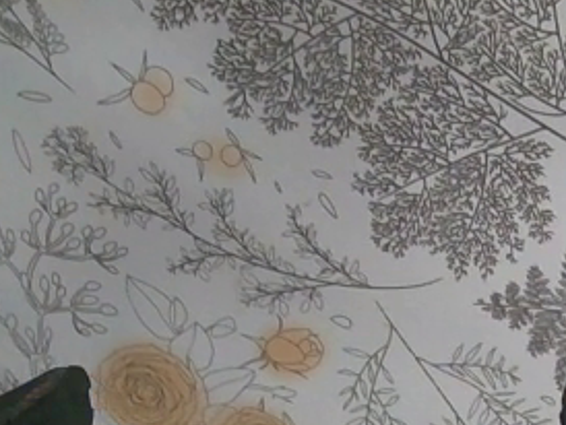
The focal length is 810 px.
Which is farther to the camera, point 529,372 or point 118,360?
point 118,360

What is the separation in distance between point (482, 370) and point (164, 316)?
0.107 meters

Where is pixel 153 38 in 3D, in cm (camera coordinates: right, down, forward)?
(-3.7, -5.1, 24.7)

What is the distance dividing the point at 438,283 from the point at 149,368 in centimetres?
10.5

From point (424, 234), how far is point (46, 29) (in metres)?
0.129

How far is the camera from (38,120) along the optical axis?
0.263 meters

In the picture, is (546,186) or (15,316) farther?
(15,316)

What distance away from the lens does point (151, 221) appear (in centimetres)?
26.5

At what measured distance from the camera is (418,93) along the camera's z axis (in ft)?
0.769

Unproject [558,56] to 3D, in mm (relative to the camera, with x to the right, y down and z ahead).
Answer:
(76, -43, 223)

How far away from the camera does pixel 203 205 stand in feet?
0.849

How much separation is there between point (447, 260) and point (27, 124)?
0.454 feet

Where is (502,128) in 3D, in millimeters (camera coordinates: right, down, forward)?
(63, -24, 232)

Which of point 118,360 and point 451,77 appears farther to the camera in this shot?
point 118,360

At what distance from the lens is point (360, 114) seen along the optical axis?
9.43 inches

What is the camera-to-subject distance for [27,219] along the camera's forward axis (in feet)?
0.900

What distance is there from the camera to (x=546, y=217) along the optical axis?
0.236 m

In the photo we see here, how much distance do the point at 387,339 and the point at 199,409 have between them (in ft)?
0.240

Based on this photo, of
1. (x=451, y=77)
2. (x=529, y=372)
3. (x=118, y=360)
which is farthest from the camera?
(x=118, y=360)

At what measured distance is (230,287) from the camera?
26.5 cm

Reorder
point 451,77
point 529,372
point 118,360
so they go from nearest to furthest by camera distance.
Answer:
point 451,77
point 529,372
point 118,360

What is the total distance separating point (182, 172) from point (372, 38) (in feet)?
0.235

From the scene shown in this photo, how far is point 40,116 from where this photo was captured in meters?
0.262
